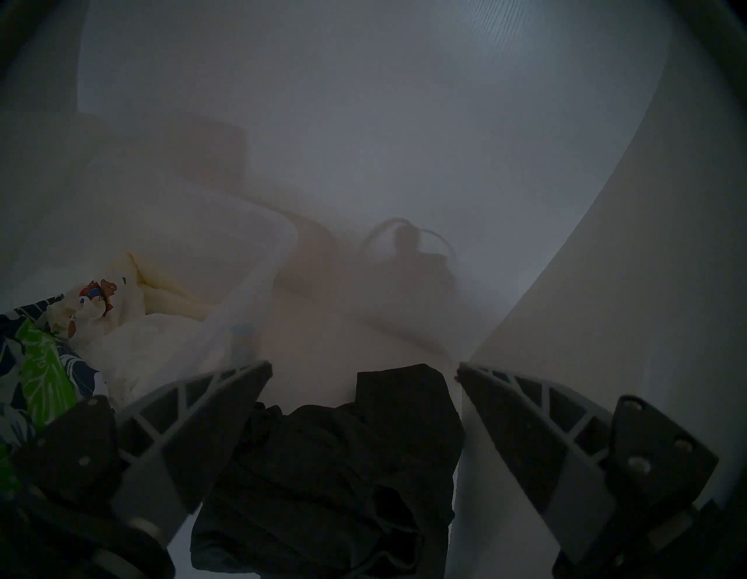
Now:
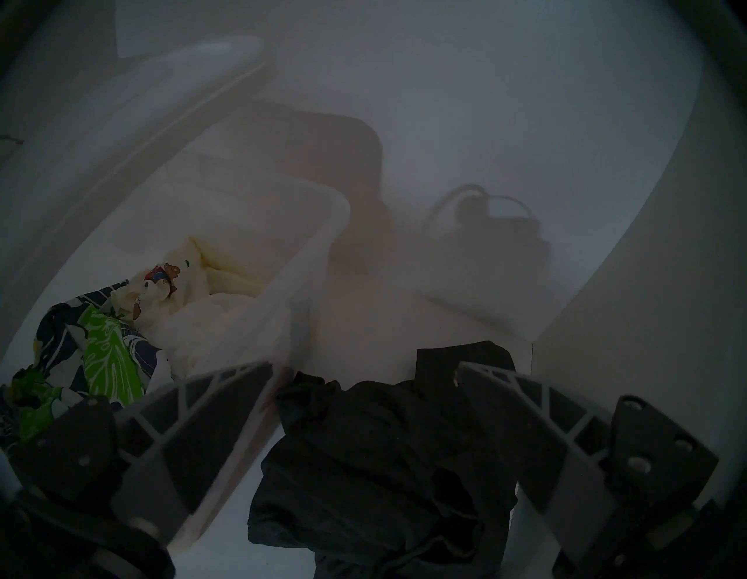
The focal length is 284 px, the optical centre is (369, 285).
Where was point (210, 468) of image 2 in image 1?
on the gripper
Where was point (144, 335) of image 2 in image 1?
[79, 355]
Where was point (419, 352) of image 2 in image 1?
[359, 375]
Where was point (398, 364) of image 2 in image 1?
[337, 388]
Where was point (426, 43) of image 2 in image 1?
[378, 87]
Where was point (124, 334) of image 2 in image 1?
[60, 353]
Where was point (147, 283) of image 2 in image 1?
[83, 299]
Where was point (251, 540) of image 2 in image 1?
[195, 566]
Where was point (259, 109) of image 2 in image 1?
[210, 128]
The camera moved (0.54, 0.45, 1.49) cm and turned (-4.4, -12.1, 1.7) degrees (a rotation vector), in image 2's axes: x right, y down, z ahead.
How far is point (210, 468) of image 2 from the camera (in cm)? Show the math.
Same point in image 1: it moves with the camera, so can't triangulate
Depth by eye ≈ 7.4 cm
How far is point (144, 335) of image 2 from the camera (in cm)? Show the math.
Same point in image 1: (79, 355)
Lens distortion: too large to triangulate
Depth by eye ≈ 26.0 cm
